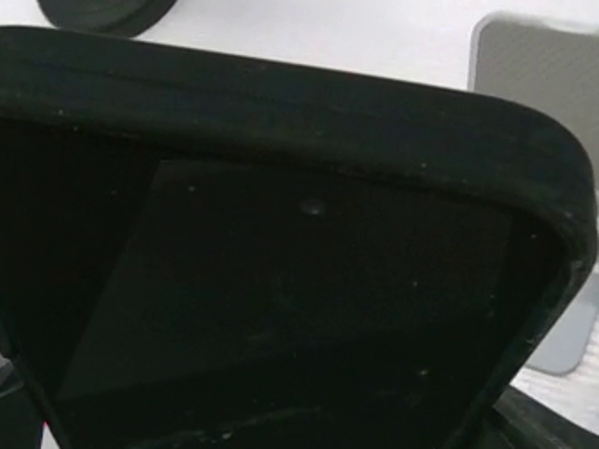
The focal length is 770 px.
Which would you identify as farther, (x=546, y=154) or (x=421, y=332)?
(x=421, y=332)

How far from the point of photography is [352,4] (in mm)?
435

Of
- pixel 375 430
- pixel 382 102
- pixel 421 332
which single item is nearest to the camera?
pixel 382 102

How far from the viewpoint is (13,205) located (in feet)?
0.28

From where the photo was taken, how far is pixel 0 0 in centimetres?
52.2

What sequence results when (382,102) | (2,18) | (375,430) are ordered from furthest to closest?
1. (2,18)
2. (375,430)
3. (382,102)

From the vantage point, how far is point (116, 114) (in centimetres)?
7.3

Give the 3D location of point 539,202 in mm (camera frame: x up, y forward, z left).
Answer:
(2, 74, -22)

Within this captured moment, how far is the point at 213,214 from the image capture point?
82 millimetres

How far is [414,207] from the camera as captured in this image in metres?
0.08

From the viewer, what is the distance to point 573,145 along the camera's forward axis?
77mm

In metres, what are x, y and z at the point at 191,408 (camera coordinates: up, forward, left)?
(-0.030, 0.122, 0.018)

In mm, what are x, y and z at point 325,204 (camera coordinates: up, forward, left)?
(2, 78, -2)

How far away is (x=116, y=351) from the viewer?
0.11 m

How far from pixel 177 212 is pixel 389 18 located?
365 millimetres

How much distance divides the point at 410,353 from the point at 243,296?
0.02 meters

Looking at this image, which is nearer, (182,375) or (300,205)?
(300,205)

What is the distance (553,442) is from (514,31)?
20.1 cm

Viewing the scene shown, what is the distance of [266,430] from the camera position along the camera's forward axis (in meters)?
0.13

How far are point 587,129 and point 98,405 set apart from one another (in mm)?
219

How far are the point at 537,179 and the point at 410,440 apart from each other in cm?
6.2

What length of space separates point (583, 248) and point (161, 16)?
1.418 ft

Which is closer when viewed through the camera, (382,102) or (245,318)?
(382,102)
